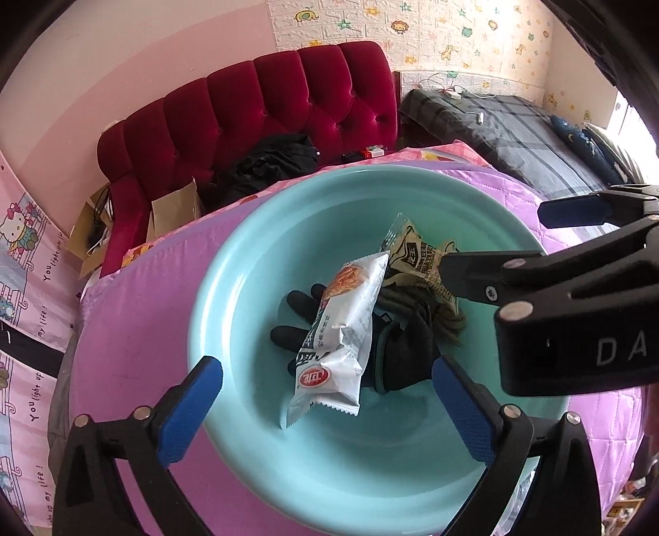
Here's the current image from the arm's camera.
For the white packet at (344, 330) versus the spot at (188, 198), the deeper object is the spot at (188, 198).
From the camera's viewpoint, the farther of the spot at (140, 186) and the spot at (394, 335) is the spot at (140, 186).
The image puts the spot at (298, 411) at a depth of 15.3 cm.
